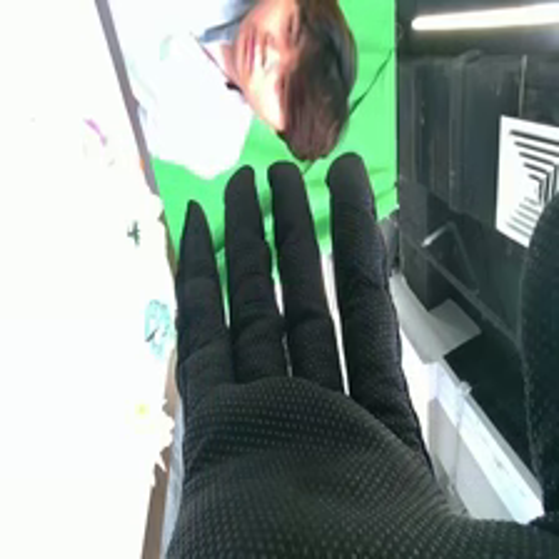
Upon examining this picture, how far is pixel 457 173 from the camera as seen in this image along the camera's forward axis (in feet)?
6.007

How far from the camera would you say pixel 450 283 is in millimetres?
2266

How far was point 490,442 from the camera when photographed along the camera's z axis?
173.5cm

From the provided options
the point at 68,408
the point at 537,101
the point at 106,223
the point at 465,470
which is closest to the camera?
the point at 68,408

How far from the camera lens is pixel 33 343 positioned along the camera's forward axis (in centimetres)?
17.5

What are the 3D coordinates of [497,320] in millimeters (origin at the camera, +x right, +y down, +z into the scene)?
(1395, 159, 1810)

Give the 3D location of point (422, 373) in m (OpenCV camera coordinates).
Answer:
(1.046, 0.403, 2.090)

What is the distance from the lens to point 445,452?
2112 millimetres

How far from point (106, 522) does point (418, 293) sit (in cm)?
253.0

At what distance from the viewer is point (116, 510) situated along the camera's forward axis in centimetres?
22.1

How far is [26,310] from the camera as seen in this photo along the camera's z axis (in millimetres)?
173

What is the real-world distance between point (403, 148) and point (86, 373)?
7.852 feet

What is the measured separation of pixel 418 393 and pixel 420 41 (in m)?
1.436

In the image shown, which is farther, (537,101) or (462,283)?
(462,283)

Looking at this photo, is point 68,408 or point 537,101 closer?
point 68,408

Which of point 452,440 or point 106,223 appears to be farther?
point 452,440

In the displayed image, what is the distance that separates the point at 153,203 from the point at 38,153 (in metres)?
0.134

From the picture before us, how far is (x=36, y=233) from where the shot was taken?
0.625ft

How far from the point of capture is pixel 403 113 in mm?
2177

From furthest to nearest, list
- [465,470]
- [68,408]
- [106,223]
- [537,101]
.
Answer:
[465,470] → [537,101] → [106,223] → [68,408]

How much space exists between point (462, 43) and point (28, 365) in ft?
6.889

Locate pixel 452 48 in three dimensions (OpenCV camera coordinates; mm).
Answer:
(1054, -796, 1729)

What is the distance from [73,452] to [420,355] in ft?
7.494
